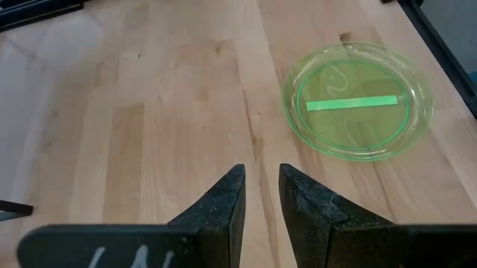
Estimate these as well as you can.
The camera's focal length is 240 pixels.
**What is the remaining forward travel for the fingers to reach the green plate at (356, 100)? In centimeters, please.**
17.8 centimeters along the approach axis.

**Where's the green plate relative to the claw, left or right?**
Pretty sure it's right.

